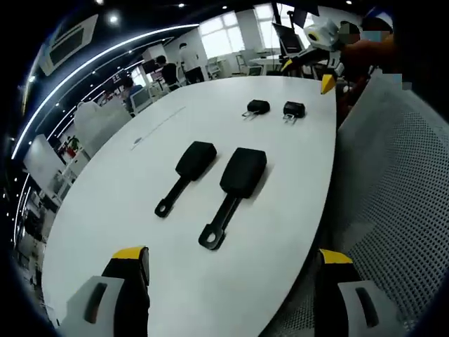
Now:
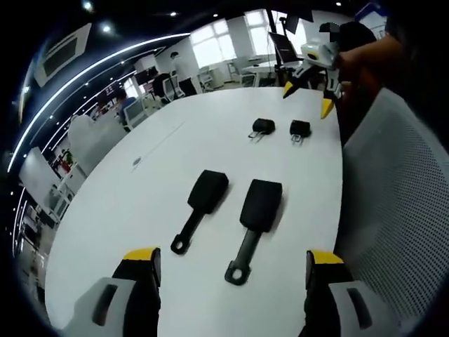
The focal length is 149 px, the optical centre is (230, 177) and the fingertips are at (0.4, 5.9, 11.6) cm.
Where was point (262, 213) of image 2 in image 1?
[242, 178]
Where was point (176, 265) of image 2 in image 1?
[157, 228]
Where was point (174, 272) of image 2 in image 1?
[154, 236]
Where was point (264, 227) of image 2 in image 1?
[244, 193]
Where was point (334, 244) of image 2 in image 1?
[321, 215]
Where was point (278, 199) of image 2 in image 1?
[260, 166]
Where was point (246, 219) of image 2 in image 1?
[226, 183]
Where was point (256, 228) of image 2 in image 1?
[235, 193]
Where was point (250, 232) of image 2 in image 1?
[230, 197]
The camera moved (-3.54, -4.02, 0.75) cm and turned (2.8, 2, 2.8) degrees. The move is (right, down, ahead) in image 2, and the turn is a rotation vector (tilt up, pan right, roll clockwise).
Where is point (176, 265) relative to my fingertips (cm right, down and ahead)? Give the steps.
In image 1: (157, 228)
Lens distortion: significant, but it mostly cancels in the depth
With the camera's turn undone = (157, 228) rotated by (-2.8, -2, -2.8) degrees = (152, 241)
Disparity in x = 152 - 176 = -24 px
Pixels from centre = 152 - 230 = -78 px
Depth = (focal length × move right - pixels from centre × move ahead) / disparity = (149 × (-3.54) - (-78) × 0.75) / (-24) = (-527.46 - (-58.5)) / (-24) = -468.96 / (-24) = 19.5 cm
Right of the camera ≈ -8.5 cm
Down from the camera ≈ 13.8 cm
From the fingertips = (right, down, depth) - fingertips = (-8.5, 13.8, 19.5) - (0.4, 5.9, 11.6) = (-8.9, 7.9, 7.9) cm
Between the fingers? no
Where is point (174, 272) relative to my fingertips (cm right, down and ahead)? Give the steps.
In image 1: (154, 236)
Lens distortion: significant, but it mostly cancels in the depth
With the camera's turn undone = (154, 236) rotated by (-2.8, -2, -2.8) degrees = (149, 250)
Disparity in x = 149 - 174 = -25 px
Pixels from centre = 149 - 230 = -81 px
Depth = (focal length × move right - pixels from centre × move ahead) / disparity = (149 × (-3.54) - (-81) × 0.75) / (-25) = (-527.46 - (-60.75)) / (-25) = -466.71 / (-25) = 18.7 cm
Right of the camera ≈ -8.8 cm
Down from the camera ≈ 15.0 cm
From the fingertips = (right, down, depth) - fingertips = (-8.8, 15.0, 18.7) - (0.4, 5.9, 11.6) = (-9.2, 9.1, 7.1) cm
Between the fingers? no
